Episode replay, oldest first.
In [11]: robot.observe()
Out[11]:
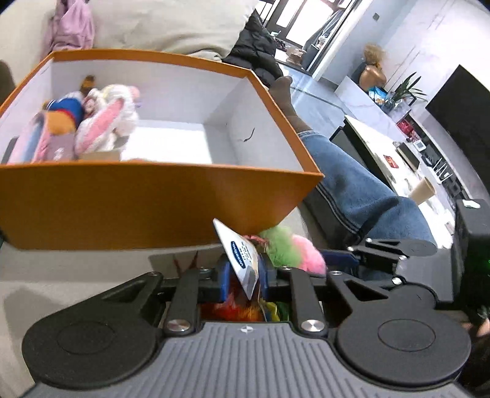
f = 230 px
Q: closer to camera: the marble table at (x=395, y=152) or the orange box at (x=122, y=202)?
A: the orange box
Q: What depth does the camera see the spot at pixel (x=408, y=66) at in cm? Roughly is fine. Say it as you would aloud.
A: one hundred seventy-three centimetres
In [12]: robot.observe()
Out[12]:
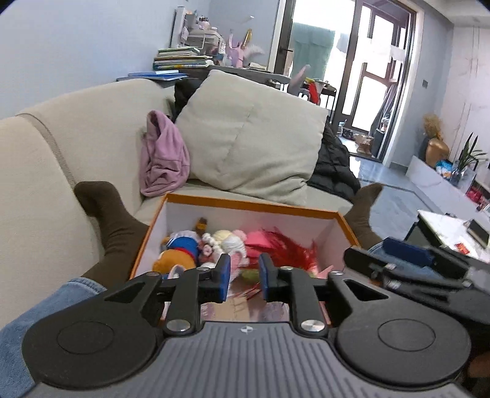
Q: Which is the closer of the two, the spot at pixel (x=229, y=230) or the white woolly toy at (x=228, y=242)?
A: the white woolly toy at (x=228, y=242)
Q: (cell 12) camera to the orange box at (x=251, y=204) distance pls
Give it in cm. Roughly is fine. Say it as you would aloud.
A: thirty-six centimetres
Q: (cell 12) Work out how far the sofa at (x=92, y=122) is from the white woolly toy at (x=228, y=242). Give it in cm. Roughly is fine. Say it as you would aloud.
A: thirty-eight centimetres
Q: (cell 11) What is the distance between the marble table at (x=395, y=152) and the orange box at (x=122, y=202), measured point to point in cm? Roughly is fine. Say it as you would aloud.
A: one hundred four centimetres
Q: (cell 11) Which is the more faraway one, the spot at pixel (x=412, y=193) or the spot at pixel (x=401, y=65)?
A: the spot at pixel (x=401, y=65)
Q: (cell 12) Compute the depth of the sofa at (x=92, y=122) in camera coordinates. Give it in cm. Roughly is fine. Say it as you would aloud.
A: thirty-eight centimetres
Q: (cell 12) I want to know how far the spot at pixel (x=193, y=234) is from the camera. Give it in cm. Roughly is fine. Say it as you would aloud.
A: thirty-six centimetres
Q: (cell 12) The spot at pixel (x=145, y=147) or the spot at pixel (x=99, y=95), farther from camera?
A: the spot at pixel (x=145, y=147)
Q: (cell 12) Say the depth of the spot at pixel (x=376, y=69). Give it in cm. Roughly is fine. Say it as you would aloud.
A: two hundred eighty-six centimetres
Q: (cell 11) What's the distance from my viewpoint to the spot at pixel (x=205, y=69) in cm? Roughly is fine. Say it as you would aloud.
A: twenty-eight centimetres
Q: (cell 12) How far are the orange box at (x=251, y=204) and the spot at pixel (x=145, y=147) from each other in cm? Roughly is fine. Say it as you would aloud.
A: thirty-seven centimetres
